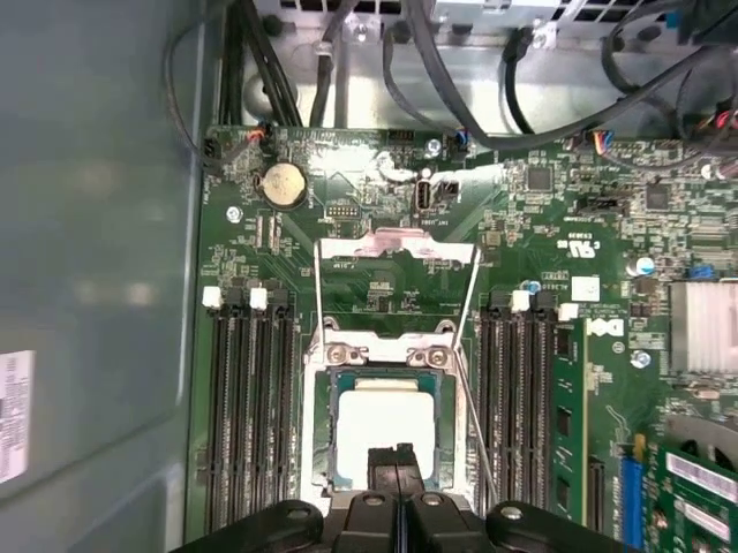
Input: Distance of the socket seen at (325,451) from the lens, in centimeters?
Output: 21.0 centimeters
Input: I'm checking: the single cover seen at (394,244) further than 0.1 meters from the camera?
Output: yes
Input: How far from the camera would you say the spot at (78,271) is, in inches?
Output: 5.1 inches
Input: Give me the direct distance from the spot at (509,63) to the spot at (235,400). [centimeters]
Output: 21.3 centimeters
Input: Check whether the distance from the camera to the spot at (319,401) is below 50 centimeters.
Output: yes
